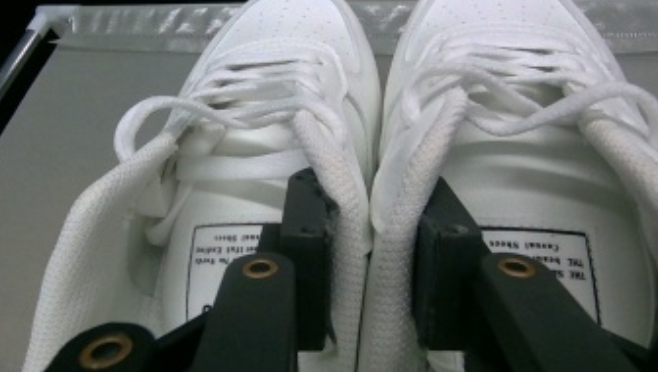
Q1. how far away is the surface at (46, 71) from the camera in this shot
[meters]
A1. About 0.285 m

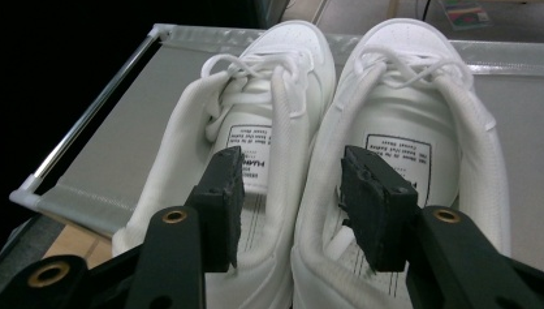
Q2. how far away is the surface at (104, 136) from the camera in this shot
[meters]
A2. About 0.292 m

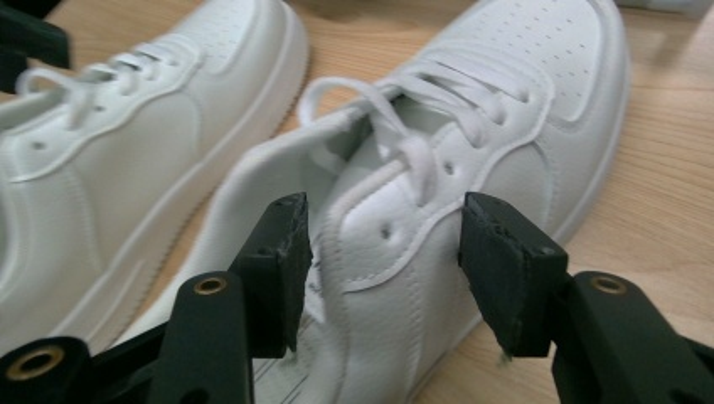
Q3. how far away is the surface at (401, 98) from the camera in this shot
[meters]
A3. About 0.142 m

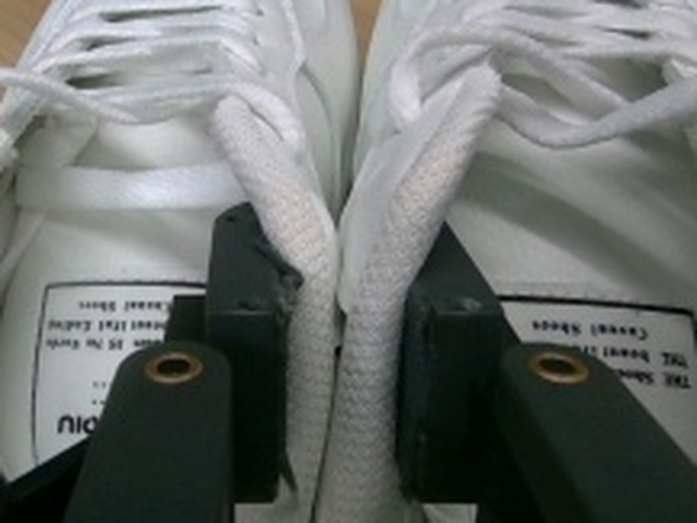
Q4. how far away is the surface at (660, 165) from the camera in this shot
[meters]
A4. About 0.127 m

